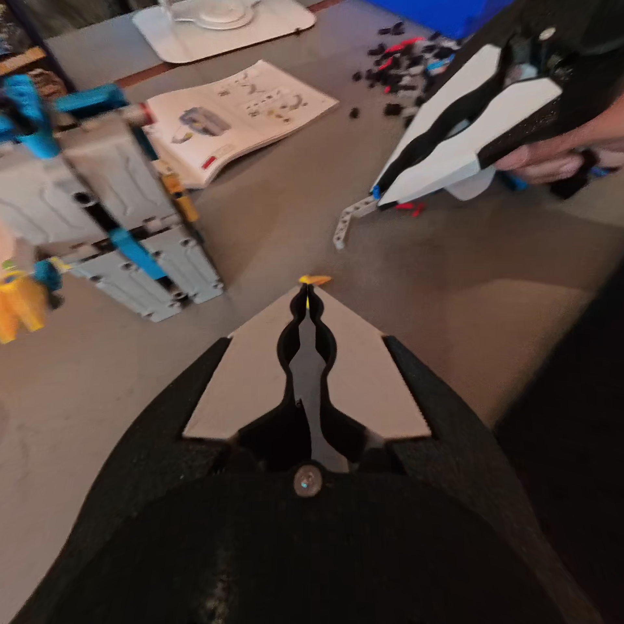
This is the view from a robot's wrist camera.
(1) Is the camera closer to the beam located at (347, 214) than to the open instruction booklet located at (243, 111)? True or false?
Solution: True.
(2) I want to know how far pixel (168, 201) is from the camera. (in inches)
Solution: About 4.8 inches.
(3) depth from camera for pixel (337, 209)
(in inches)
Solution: About 9.2 inches.
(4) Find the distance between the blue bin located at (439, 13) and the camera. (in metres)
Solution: About 0.350 metres.
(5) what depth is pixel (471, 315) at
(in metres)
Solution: About 0.192 metres.
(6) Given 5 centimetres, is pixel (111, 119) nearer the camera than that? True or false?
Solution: False.
